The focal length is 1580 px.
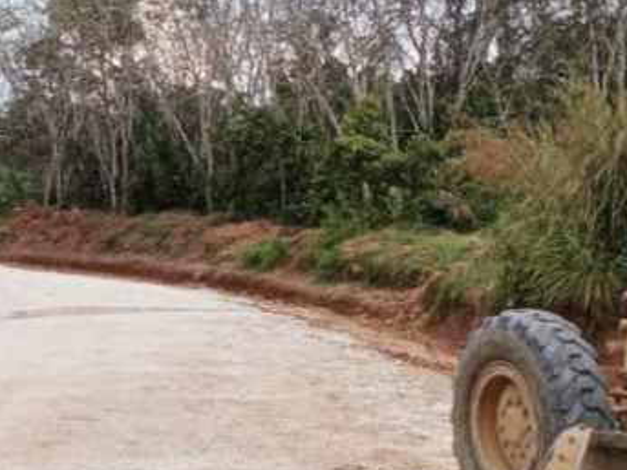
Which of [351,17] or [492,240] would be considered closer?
[492,240]

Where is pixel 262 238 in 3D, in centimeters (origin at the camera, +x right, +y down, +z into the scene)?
(-110, 8, 3381)

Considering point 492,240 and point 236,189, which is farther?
point 236,189

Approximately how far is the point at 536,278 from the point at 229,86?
84.8 feet

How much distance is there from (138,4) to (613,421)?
121ft

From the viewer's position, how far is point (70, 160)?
51209 mm

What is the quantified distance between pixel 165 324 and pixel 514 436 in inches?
516

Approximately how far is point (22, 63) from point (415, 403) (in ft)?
123

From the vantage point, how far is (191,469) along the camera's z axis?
31.0 feet

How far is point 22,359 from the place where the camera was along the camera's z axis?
16118 millimetres

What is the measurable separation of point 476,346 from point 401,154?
21.8 metres

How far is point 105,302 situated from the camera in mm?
25385

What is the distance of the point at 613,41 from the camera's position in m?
31.6

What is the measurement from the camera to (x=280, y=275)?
30.5m

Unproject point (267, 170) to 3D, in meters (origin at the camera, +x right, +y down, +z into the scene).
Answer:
(-1.08, -1.51, 37.13)

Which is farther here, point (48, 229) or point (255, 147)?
point (48, 229)

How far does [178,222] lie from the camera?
41344mm

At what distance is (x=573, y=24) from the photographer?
105 ft

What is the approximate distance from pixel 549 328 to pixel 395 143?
23.6 metres

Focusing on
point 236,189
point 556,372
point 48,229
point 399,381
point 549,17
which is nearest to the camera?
point 556,372

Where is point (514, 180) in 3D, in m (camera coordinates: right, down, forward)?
(2.33, -0.65, 18.62)

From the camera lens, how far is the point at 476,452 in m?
7.89

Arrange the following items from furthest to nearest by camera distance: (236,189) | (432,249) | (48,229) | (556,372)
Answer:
(48,229)
(236,189)
(432,249)
(556,372)
